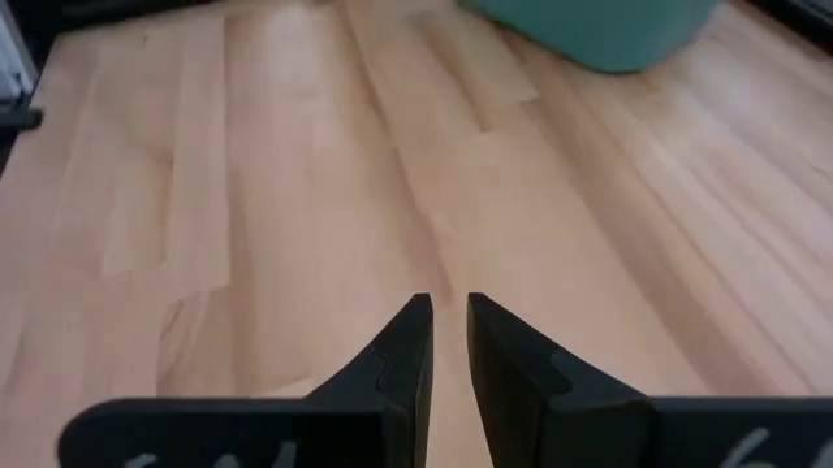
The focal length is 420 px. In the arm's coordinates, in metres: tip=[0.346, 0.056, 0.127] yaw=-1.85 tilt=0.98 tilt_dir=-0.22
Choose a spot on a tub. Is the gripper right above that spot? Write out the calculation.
Tub: at (587, 31)
Going straight down, the gripper lands at: (456, 425)
Gap right in the picture ≈ 0.124 m
Gap up in the picture ≈ 0.292 m
Picture right, in the arm's axes = (cos(yaw), sin(yaw)) = (cos(-1.85), sin(-1.85)) = (-0.276, -0.961)
Picture up, in the arm's axes = (-sin(yaw), cos(yaw)) = (0.961, -0.276)
Move = gap right × picture right + gap up × picture up = 0.124 × (-0.276, -0.961) + 0.292 × (0.961, -0.276) = (0.246, -0.200) m
Target = tip + move = (0.346, 0.056) + (0.246, -0.200) = (0.592, -0.144) m
Length of the move = √(0.246² + (-0.200)²) = 0.317 m
Lined up (within 0.02 m)? 0.317 ≥ 0.02, so no
